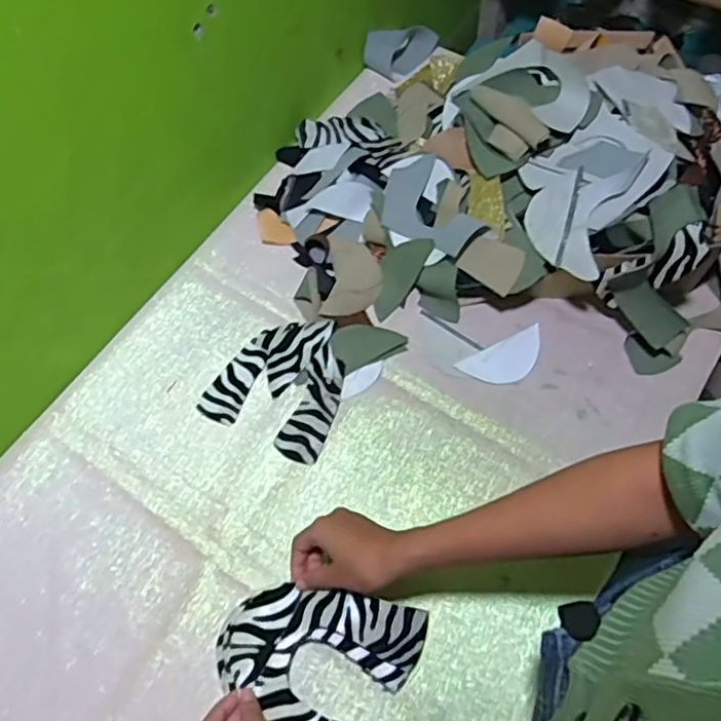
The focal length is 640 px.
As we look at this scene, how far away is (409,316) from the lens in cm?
76.8

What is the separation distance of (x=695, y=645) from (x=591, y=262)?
1.514 ft

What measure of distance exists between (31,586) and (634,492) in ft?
1.90

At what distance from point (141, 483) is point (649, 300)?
59.1cm

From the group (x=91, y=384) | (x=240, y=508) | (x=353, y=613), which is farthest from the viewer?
(x=91, y=384)

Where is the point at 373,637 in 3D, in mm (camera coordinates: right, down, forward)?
(10, 242, 596)

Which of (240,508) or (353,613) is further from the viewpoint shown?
(240,508)

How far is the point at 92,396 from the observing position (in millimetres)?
753

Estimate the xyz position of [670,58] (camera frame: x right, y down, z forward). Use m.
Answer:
(0.389, -0.381, 0.771)

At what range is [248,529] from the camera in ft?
2.24

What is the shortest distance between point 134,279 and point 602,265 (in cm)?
54.8

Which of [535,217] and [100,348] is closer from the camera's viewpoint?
[535,217]

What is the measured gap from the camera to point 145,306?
2.628ft

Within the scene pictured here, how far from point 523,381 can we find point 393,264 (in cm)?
20.8

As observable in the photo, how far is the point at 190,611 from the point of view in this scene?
2.130ft

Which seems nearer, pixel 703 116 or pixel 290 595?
pixel 290 595

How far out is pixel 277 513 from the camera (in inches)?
27.04

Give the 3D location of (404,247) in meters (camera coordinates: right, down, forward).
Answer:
(0.053, -0.141, 0.769)

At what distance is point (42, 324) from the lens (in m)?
0.69

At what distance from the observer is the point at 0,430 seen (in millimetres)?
722

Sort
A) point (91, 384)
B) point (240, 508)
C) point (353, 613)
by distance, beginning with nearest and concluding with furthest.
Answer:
point (353, 613) < point (240, 508) < point (91, 384)

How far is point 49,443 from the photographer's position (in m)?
0.73

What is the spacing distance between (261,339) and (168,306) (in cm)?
13.3
